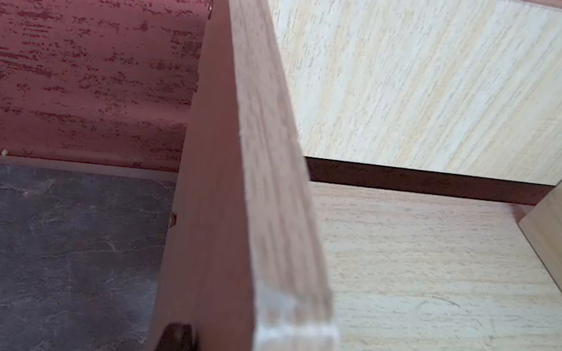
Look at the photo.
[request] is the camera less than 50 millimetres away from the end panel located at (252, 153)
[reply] no
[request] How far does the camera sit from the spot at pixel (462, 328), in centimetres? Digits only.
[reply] 20.6
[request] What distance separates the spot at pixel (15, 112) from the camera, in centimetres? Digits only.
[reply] 45.5
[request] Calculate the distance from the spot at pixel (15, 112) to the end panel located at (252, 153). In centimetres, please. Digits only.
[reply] 49.1
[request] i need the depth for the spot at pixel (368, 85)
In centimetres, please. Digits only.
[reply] 17.3
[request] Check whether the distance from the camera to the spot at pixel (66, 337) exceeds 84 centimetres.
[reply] no
